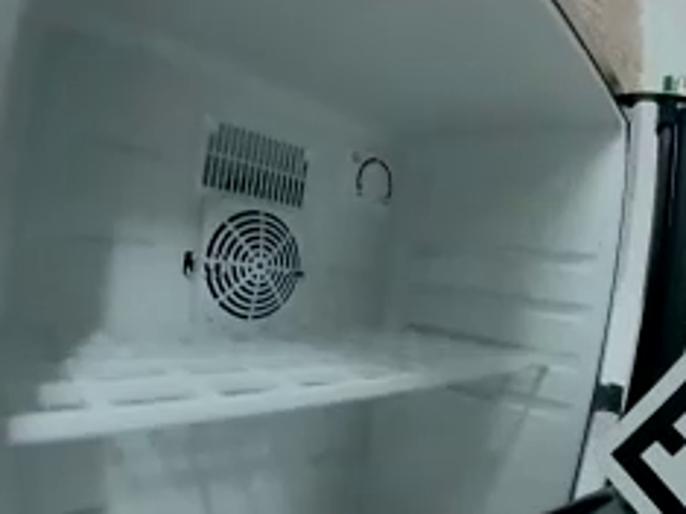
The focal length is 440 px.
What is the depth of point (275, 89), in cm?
31.2
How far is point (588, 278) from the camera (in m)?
0.330
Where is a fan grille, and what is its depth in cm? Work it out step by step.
Pixel: (249, 264)
Opposite edges: (214, 302), (288, 227)
Span in pixels = √((288 - 214)² + (302 - 227)²) = 105 px
Physical span ≈ 8.0 cm
Distance from the camera = focal length × physical span / span in pixels = 440 × 8.0 / 105 = 33.5 cm
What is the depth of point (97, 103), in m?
0.226
